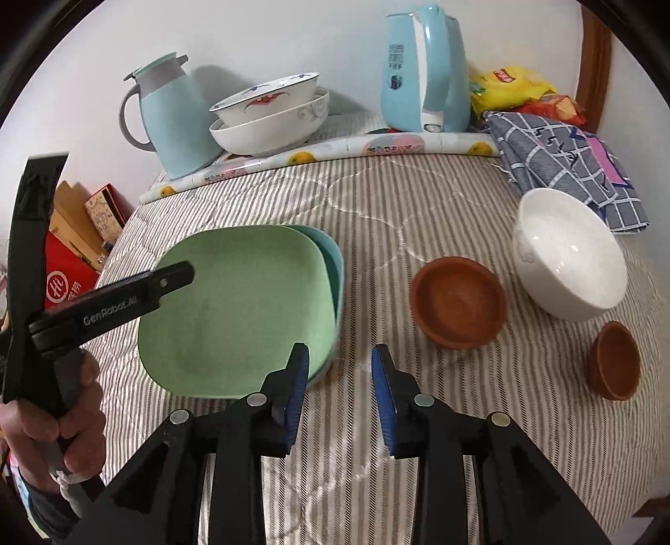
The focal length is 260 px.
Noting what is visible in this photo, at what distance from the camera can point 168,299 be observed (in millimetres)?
163

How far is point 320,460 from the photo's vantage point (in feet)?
0.478

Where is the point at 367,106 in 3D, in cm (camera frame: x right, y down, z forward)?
(5.1, -34.6, 40.9)

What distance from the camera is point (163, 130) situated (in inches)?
11.66

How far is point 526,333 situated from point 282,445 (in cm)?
19.6

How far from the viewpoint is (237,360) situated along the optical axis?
6.71 inches

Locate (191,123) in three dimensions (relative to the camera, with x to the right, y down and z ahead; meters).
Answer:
(-0.251, -0.274, 0.319)

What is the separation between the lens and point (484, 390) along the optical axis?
152mm

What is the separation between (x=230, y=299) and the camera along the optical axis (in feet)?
0.603

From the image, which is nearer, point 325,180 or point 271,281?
point 271,281

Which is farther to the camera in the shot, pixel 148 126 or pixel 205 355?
pixel 148 126

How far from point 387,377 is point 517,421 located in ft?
0.442

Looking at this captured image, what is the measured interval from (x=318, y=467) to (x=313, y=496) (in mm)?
24

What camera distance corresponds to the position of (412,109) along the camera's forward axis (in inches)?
11.35

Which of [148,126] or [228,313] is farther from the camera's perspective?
[148,126]

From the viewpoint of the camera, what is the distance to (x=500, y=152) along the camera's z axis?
0.260 m

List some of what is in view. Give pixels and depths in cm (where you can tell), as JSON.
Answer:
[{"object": "checked cloth", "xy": [561, 168]}, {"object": "blue plate", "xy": [333, 268], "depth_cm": 17.4}, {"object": "fruit-print mat", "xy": [377, 147], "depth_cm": 29.5}]

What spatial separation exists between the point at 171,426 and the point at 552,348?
9.70 inches
